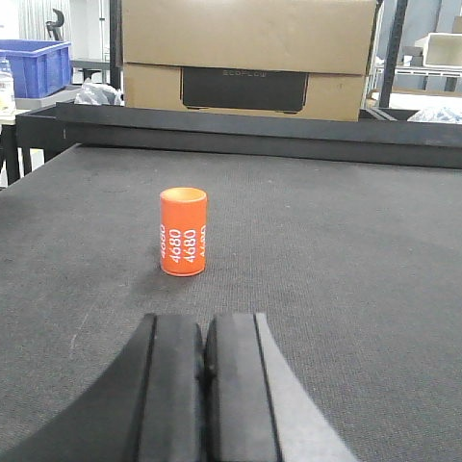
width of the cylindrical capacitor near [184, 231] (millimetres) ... 43
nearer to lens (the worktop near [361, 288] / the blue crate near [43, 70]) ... worktop
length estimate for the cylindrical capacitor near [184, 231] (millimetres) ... 87
